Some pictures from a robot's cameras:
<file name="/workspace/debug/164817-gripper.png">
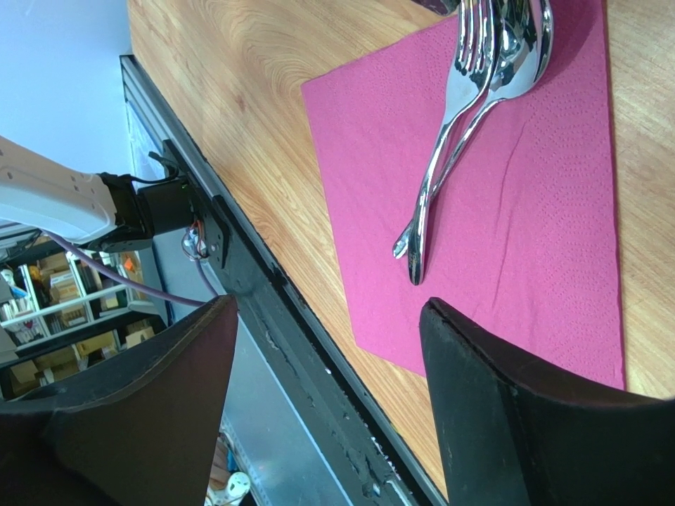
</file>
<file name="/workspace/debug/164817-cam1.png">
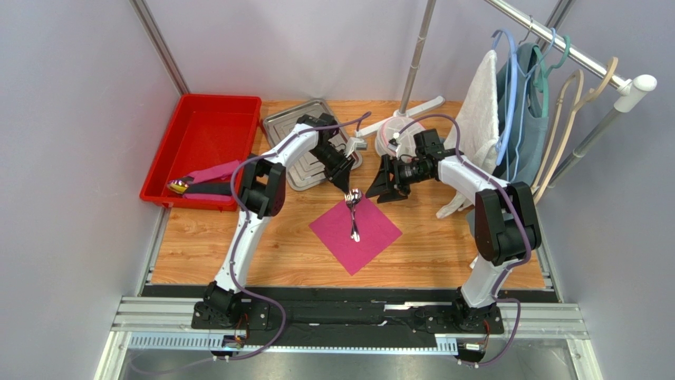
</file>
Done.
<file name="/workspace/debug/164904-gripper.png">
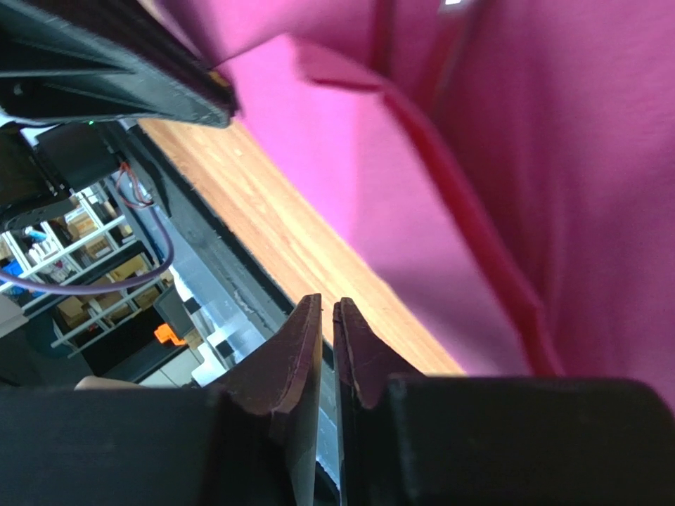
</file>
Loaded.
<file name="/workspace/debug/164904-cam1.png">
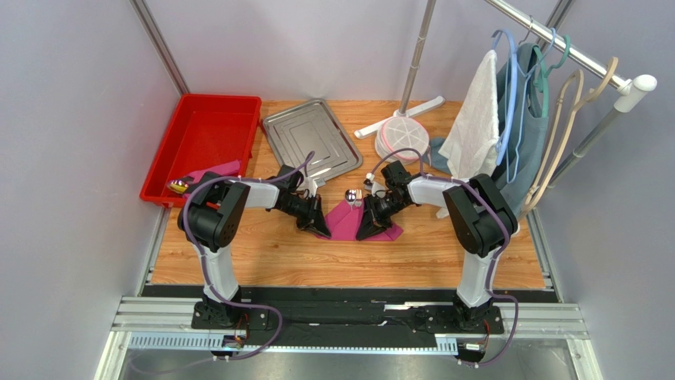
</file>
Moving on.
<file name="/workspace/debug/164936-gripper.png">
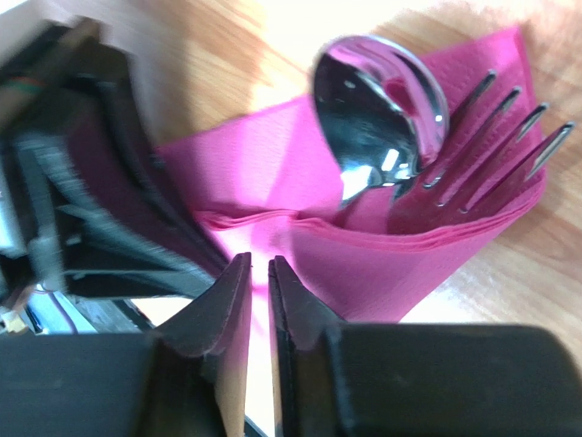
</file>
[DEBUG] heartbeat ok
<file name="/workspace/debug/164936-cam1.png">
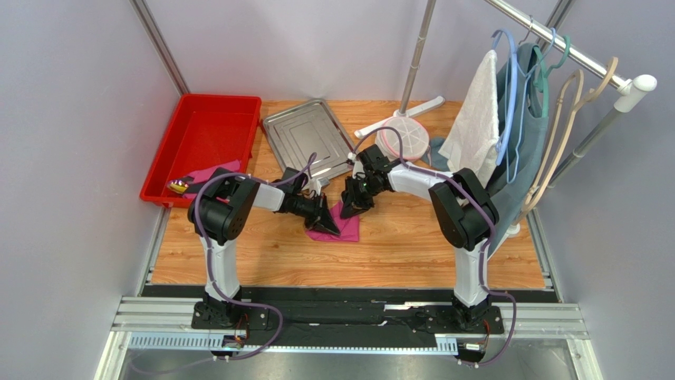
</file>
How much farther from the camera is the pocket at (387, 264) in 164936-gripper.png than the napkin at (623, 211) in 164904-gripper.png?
3.9cm
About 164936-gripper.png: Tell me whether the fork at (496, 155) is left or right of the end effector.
Right
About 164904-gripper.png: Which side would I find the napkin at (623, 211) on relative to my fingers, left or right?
Right
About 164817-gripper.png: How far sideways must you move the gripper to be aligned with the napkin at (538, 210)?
Right 9.2cm
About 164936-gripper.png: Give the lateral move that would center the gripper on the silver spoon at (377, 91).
Right 2.7cm
